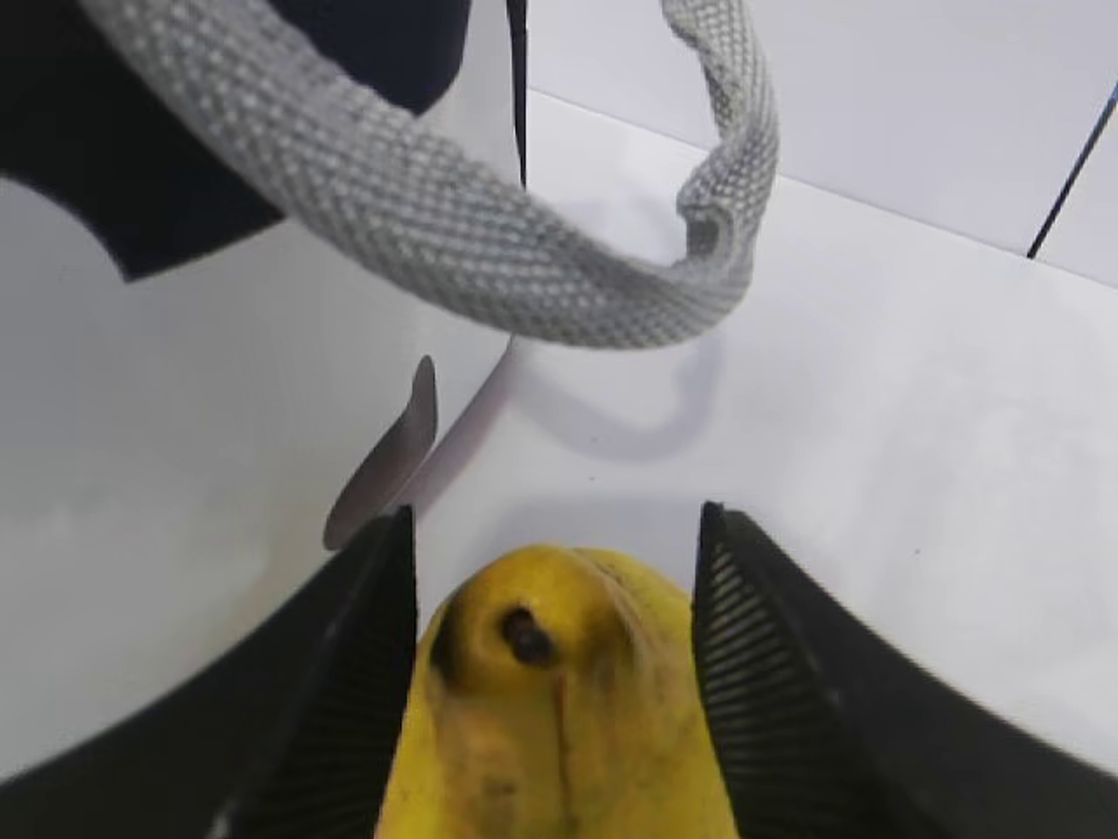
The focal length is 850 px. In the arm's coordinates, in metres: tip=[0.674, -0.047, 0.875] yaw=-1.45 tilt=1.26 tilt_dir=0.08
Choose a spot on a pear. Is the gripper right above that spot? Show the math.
Pear: pixel (559, 698)
Spot straight below the gripper: (550, 585)
Offset right in the image ≈ 0.002 m
Offset up in the image ≈ -0.013 m
Image right, in the arm's axes = (cos(yaw), sin(yaw)) = (cos(-1.45), sin(-1.45)) = (0.121, -0.993)
Image up, in the arm's axes = (-sin(yaw), cos(yaw)) = (0.993, 0.121)
Move = offset right × image right + offset up × image up = 0.002 × (0.121, -0.993) + (-0.013) × (0.993, 0.121) = (-0.013, -0.004) m
Target = tip + move = (0.674, -0.047) + (-0.013, -0.004) = (0.661, -0.051) m
Length of the move = √((-0.013)² + (-0.004)²) = 0.014 m
Lined up (within 0.02 m)? 0.014 < 0.02, so yes
